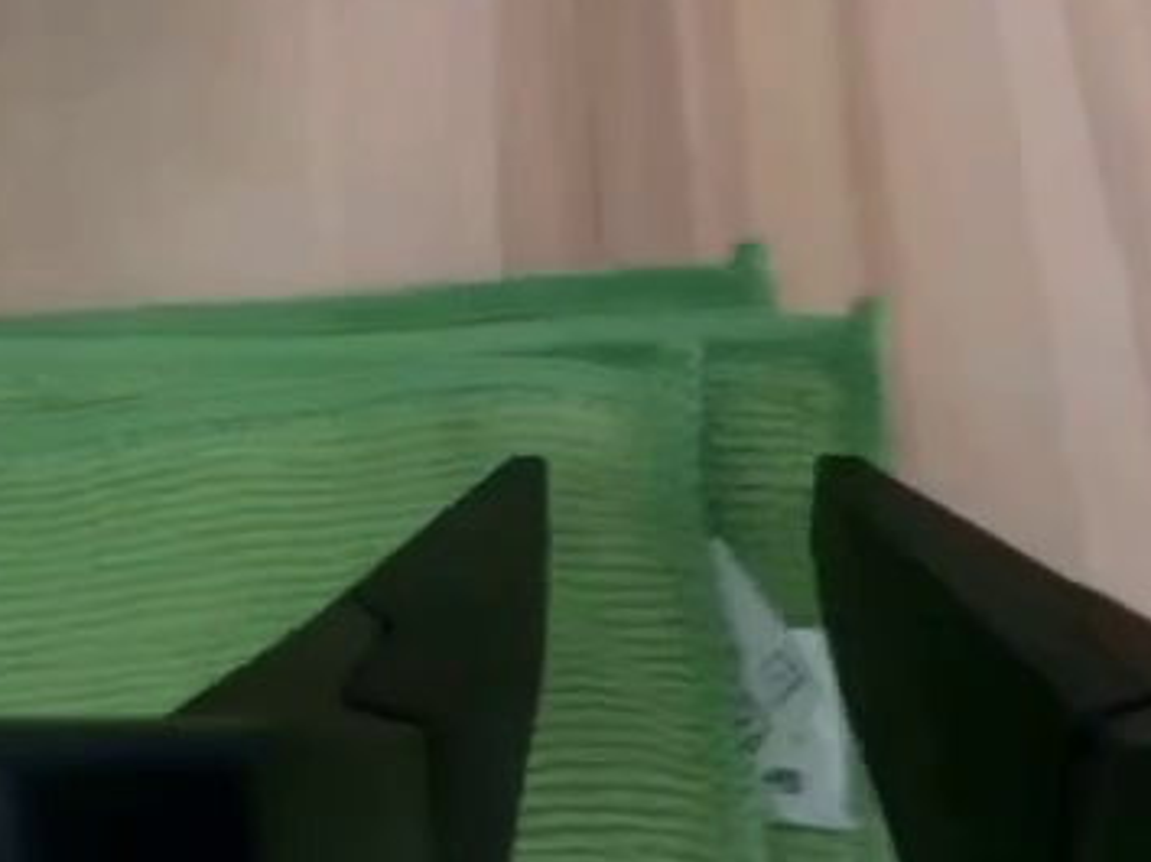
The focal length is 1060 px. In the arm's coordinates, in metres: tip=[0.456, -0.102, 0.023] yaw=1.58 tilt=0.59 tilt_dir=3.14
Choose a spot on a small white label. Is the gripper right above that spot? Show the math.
Small white label: at (775, 687)
Spot straight below the gripper: (683, 507)
Error right in the picture ~ 0.012 m
Error up in the picture ~ -0.021 m
Picture right, in the arm's axes = (cos(yaw), sin(yaw)) = (cos(1.58), sin(1.58)) = (-0.009, 1.000)
Picture up, in the arm's axes = (-sin(yaw), cos(yaw)) = (-1.000, -0.009)
Move = error right * picture right + error up * picture up = 0.012 * (-0.009, 1.000) + (-0.021) * (-1.000, -0.009) = (0.021, 0.012) m
New position = tip + move = (0.456, -0.102) + (0.021, 0.012) = (0.477, -0.090) m
Distance to move = sqrt(0.021**2 + 0.012**2) = 0.024 m
Lined up (within 0.02 m)? 0.024 >= 0.02, so no
